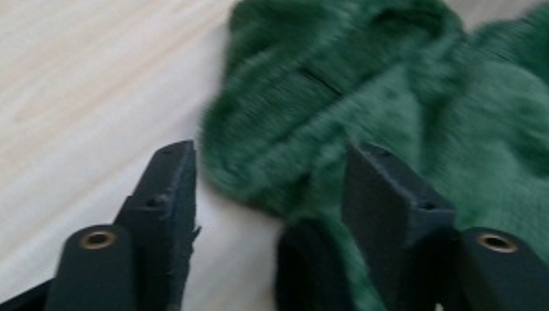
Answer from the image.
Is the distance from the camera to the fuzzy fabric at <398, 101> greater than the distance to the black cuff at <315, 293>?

Yes.

